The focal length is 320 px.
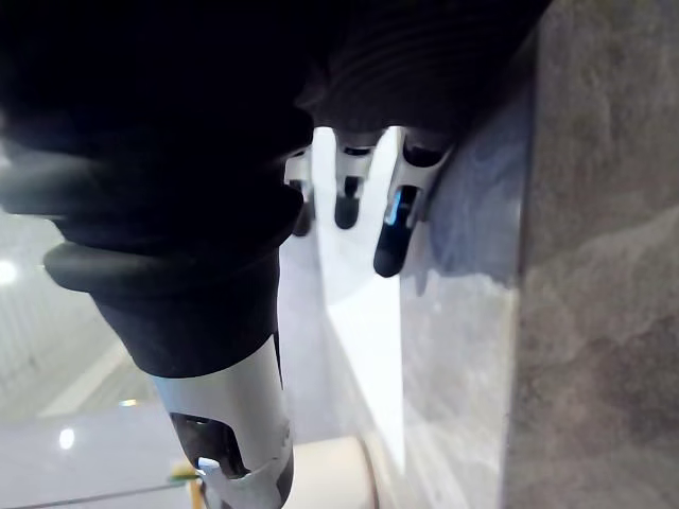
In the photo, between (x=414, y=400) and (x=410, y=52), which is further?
(x=414, y=400)

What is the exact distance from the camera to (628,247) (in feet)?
0.294

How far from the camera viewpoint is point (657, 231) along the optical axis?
8.9 centimetres

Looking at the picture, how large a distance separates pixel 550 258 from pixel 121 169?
10.1 centimetres

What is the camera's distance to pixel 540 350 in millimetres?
98

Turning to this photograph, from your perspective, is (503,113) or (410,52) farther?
(503,113)

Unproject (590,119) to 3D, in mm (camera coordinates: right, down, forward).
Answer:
(63, -37, 80)

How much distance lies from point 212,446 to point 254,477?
17 millimetres

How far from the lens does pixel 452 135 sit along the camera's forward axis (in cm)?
9.7

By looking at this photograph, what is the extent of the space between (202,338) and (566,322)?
10.0 cm

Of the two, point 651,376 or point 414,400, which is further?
point 414,400

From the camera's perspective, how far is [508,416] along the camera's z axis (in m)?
0.105

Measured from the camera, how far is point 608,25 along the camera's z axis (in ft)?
0.244

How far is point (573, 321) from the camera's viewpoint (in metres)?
0.095

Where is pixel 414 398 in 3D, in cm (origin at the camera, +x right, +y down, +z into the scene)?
(4.7, 7.9, 19.1)

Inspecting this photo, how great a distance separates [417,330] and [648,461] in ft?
0.317

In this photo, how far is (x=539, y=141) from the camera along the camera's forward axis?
0.080m

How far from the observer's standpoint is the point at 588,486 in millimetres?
112

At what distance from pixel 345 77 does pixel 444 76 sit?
2.1 centimetres

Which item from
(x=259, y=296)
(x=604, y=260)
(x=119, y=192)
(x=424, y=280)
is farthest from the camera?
(x=424, y=280)

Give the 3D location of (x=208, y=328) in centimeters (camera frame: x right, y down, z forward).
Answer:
(-2.6, 1.2, 6.5)

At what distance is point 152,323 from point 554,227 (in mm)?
100

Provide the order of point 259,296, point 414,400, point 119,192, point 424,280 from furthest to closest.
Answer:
1. point 414,400
2. point 424,280
3. point 259,296
4. point 119,192
